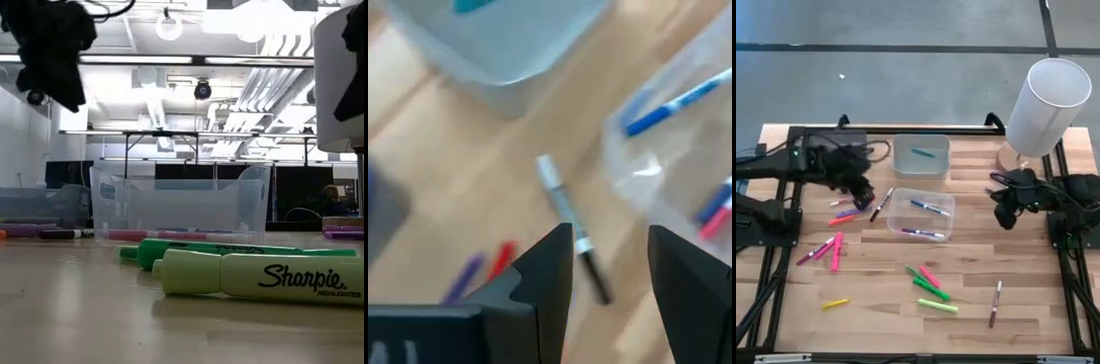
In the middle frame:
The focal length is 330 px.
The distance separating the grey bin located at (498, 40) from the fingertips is 0.267m.
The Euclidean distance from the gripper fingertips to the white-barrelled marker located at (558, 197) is 0.172m.
